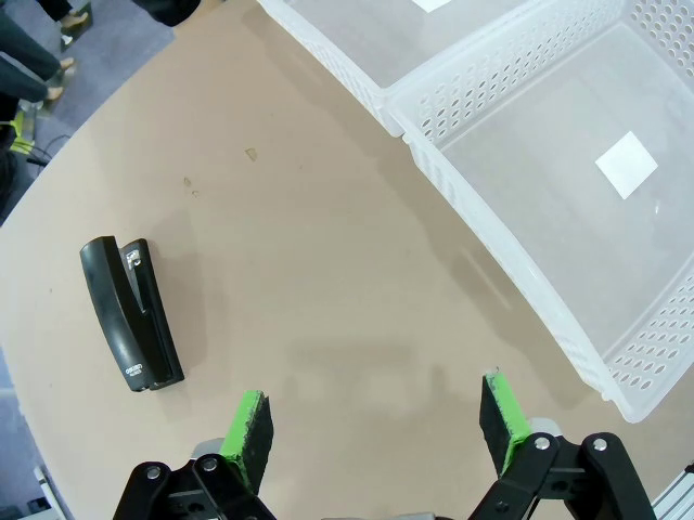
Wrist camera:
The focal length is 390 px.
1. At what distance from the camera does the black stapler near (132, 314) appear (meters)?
0.241 meters
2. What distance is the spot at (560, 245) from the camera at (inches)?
9.4 inches
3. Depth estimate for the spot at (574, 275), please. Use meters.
0.235 meters
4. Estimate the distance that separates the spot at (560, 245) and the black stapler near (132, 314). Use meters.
0.297 meters
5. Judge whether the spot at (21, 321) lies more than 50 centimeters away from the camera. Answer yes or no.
no
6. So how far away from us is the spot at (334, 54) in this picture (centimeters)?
21.1 centimeters
